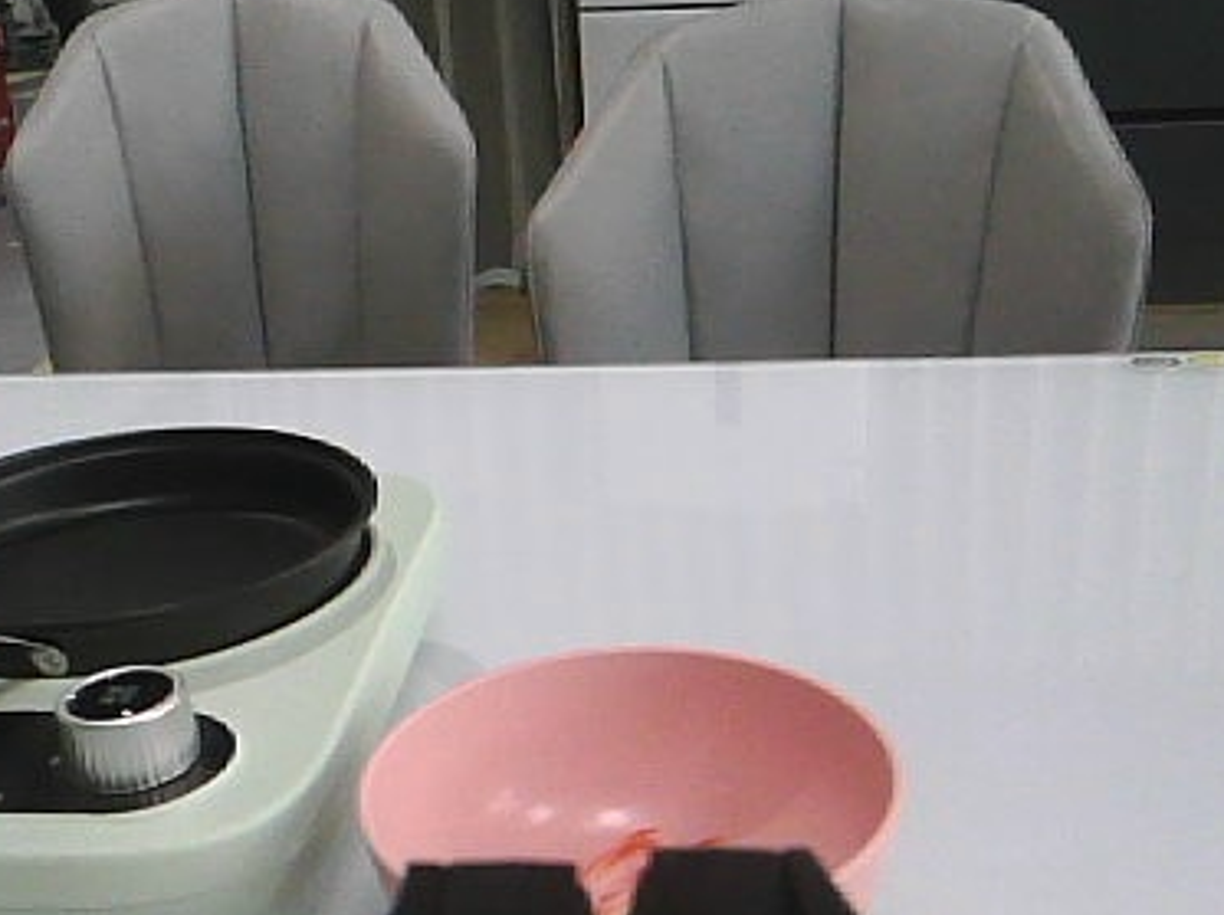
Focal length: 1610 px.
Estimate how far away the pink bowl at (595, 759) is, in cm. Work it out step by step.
Physical span ≈ 13.2 cm
Edges: (367, 827), (890, 752)
Span in the image = √((890 − 367)² + (827 − 752)²) = 528 px
Distance from the camera = focal length × physical span ÷ span in the image = 1610 × 13.2 ÷ 528 = 40.2 cm
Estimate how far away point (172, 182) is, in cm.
177.2
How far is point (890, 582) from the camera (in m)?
0.633
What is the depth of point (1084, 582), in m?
0.624
